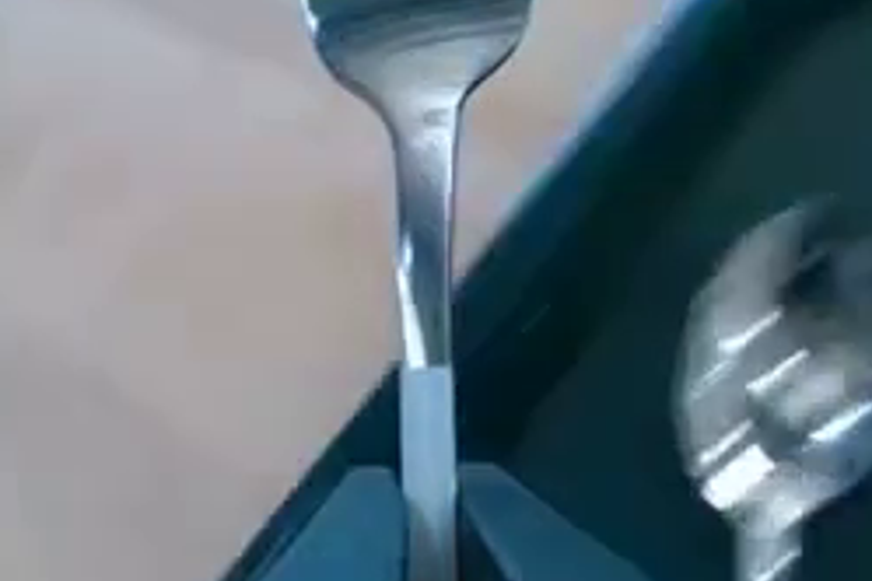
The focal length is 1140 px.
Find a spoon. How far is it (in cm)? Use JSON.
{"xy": [807, 334], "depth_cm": 20.2}
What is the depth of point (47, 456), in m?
0.244
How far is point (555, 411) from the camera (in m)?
0.219
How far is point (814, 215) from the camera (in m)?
0.225
